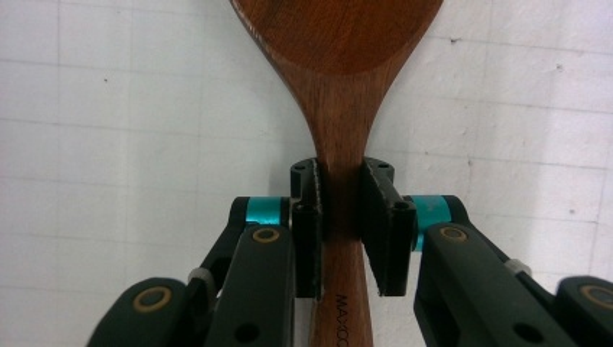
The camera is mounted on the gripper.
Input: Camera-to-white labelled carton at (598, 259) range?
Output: not in view
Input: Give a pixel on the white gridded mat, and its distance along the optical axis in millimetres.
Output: (109, 109), 105 mm
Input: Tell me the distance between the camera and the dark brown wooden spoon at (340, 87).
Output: around 86 mm
